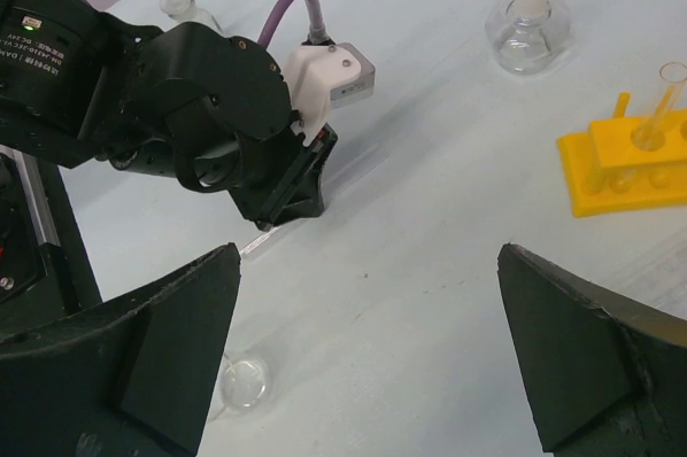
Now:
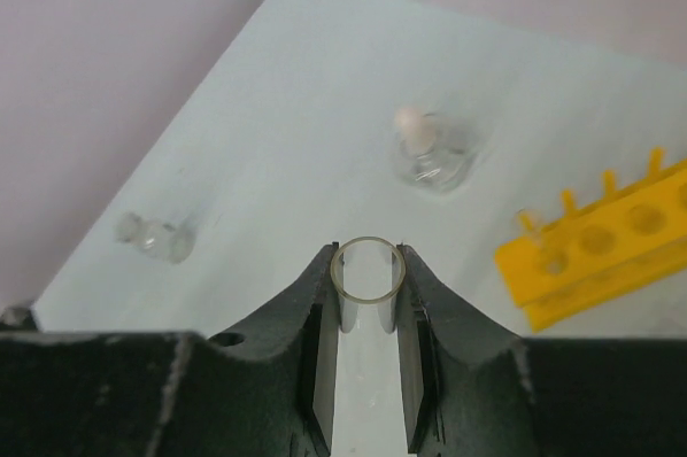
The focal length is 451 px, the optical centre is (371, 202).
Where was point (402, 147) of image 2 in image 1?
[506, 10]
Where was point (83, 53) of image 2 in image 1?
out of view
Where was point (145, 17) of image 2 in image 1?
out of view
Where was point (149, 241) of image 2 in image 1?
hidden
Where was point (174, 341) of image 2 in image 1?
on the gripper
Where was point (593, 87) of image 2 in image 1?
out of view
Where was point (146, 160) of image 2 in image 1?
out of view
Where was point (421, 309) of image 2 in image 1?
on the gripper
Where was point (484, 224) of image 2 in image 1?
[553, 113]
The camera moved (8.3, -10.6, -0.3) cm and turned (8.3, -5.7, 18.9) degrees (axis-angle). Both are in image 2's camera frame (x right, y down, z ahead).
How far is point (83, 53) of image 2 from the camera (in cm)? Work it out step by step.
Same point in image 1: out of view, so can't triangulate
Estimated depth: about 65.9 cm
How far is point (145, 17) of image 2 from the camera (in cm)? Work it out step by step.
Same point in image 1: out of view, so can't triangulate
Estimated depth: about 69.6 cm
